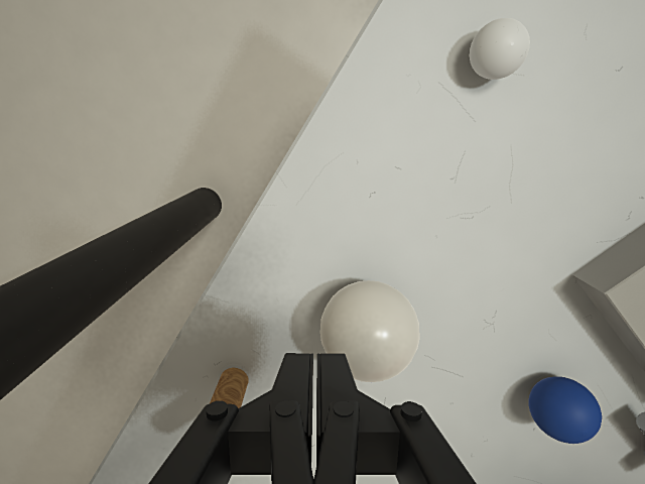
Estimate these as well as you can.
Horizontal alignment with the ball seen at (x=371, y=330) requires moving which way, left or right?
right

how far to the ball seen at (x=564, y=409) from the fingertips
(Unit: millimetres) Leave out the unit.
199

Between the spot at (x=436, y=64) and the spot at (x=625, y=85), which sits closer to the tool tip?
spot at (x=436, y=64)

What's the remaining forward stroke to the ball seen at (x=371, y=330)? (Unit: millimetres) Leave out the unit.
70

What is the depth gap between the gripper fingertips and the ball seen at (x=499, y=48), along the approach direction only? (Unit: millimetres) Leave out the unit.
91

